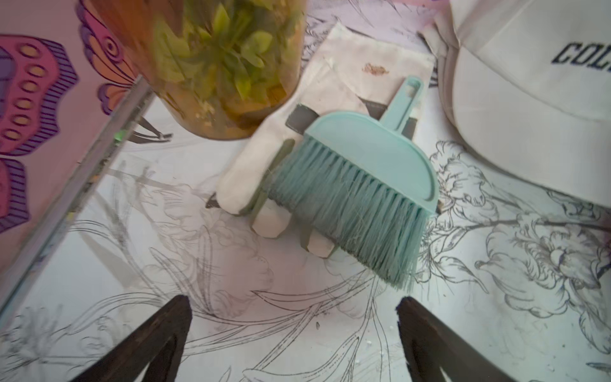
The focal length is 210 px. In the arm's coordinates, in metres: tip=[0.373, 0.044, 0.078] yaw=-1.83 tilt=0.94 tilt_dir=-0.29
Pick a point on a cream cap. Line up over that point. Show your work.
Cream cap: pixel (529, 99)
Spot straight below the gripper: (292, 306)
Offset right in the picture ~ 0.211 m
Offset up in the picture ~ 0.152 m
Picture right, in the arm's axes = (cos(yaw), sin(yaw)) = (cos(-1.83), sin(-1.83)) = (-0.256, -0.967)
Picture up, in the arm's axes = (-sin(yaw), cos(yaw)) = (0.967, -0.256)
Move = offset right * picture right + offset up * picture up = 0.211 * (-0.256, -0.967) + 0.152 * (0.967, -0.256) = (0.093, -0.243) m
New position = tip + move = (0.373, 0.044) + (0.093, -0.243) = (0.466, -0.199) m
Length of the move = sqrt(0.093**2 + (-0.243)**2) = 0.260 m
Lined up before the move (within 0.02 m)? 0.260 >= 0.02, so no
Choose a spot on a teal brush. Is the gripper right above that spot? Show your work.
Teal brush: pixel (356, 184)
Spot straight below the gripper: (292, 306)
Offset right in the picture ~ 0.052 m
Offset up in the picture ~ 0.083 m
Picture right, in the arm's axes = (cos(yaw), sin(yaw)) = (cos(-1.83), sin(-1.83)) = (-0.256, -0.967)
Picture up, in the arm's axes = (-sin(yaw), cos(yaw)) = (0.967, -0.256)
Move = offset right * picture right + offset up * picture up = 0.052 * (-0.256, -0.967) + 0.083 * (0.967, -0.256) = (0.067, -0.072) m
New position = tip + move = (0.373, 0.044) + (0.067, -0.072) = (0.440, -0.028) m
Length of the move = sqrt(0.067**2 + (-0.072)**2) = 0.098 m
Lined up (within 0.02 m)? 0.098 >= 0.02, so no
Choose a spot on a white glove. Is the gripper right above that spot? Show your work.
White glove: pixel (347, 72)
Spot straight below the gripper: (292, 306)
Offset right in the picture ~ 0.063 m
Offset up in the picture ~ 0.219 m
Picture right, in the arm's axes = (cos(yaw), sin(yaw)) = (cos(-1.83), sin(-1.83)) = (-0.256, -0.967)
Picture up, in the arm's axes = (-sin(yaw), cos(yaw)) = (0.967, -0.256)
Move = offset right * picture right + offset up * picture up = 0.063 * (-0.256, -0.967) + 0.219 * (0.967, -0.256) = (0.196, -0.117) m
New position = tip + move = (0.373, 0.044) + (0.196, -0.117) = (0.569, -0.073) m
Length of the move = sqrt(0.196**2 + (-0.117)**2) = 0.228 m
Lined up (within 0.02 m)? 0.228 >= 0.02, so no
